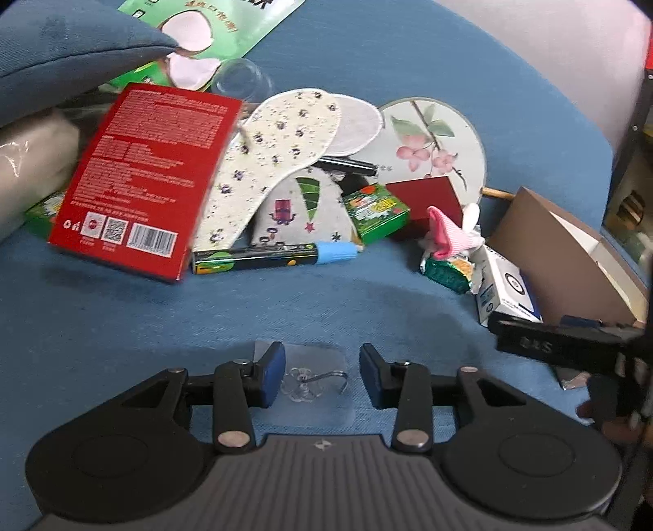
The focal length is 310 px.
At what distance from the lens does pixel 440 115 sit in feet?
1.08

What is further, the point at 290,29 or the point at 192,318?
the point at 290,29

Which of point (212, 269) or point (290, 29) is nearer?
point (212, 269)

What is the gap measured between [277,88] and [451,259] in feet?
0.88

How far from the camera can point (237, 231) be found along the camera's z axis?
0.22 meters

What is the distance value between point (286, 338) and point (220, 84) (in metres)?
0.27

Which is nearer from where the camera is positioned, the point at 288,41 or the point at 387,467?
the point at 387,467

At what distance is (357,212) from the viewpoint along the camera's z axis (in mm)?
308

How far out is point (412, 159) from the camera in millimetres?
354

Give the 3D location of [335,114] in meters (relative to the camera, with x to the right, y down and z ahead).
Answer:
(0.013, -0.169, 0.284)

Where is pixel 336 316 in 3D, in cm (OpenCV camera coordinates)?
(1.0, 2.7, 21.6)

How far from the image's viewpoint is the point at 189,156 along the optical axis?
0.561ft

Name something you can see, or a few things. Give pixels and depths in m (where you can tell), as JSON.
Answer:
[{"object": "blue worktop", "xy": [285, 306], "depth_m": 0.206}, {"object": "red box", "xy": [143, 179], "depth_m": 0.159}, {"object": "blue pillow", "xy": [69, 45]}, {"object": "clear adhesive hook", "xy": [314, 380]}, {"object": "green packet", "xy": [212, 24]}]

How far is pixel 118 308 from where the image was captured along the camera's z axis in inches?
6.11

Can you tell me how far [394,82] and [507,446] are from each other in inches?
14.92

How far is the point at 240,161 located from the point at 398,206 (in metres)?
0.16

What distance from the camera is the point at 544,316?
301mm

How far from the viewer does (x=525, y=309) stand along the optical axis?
268mm
